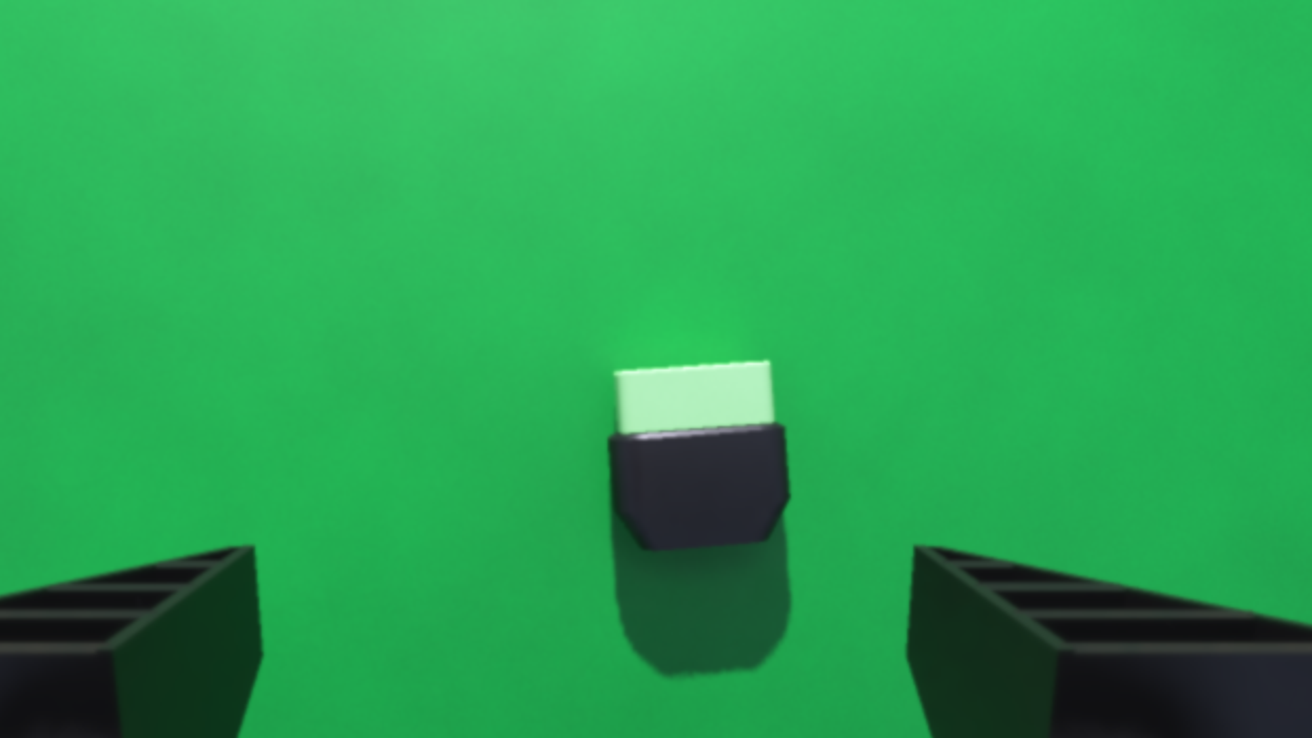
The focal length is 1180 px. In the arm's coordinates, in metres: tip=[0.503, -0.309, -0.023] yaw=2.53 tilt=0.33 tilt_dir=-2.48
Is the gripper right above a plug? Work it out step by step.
Plug: pixel (697, 456)
Spot straight below the gripper: (562, 559)
Gap right in the picture ≈ 0.019 m
Gap up in the picture ≈ 0.017 m
Picture right, in the arm's axes = (cos(yaw), sin(yaw)) = (cos(2.53), sin(2.53)) = (-0.819, 0.574)
Picture up, in the arm's axes = (-sin(yaw), cos(yaw)) = (-0.574, -0.819)
Move = gap right × picture right + gap up × picture up = 0.019 × (-0.819, 0.574) + 0.017 × (-0.574, -0.819) = (-0.025, -0.003) m
Goal = tip + move = (0.503, -0.309) + (-0.025, -0.003) = (0.478, -0.312) m
Length of the move = √((-0.025)² + (-0.003)²) = 0.025 m
Lined up (within 0.02 m)? 0.025 ≥ 0.02, so no
